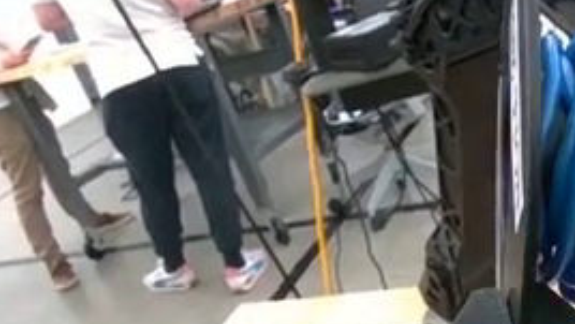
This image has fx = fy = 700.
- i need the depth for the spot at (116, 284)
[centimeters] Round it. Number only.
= 331
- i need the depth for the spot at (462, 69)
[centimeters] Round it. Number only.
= 43
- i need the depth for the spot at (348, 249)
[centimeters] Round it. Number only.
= 267
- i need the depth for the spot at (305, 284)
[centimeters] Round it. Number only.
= 263
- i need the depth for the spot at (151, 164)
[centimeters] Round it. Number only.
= 274
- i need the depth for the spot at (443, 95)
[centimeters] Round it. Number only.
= 45
